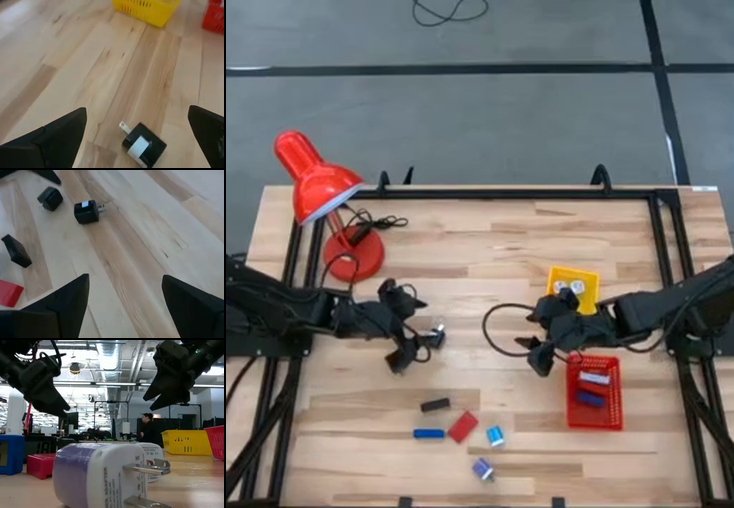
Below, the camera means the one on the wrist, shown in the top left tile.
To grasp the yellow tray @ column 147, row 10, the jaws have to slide right.
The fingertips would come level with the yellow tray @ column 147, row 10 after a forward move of 24.8 cm.
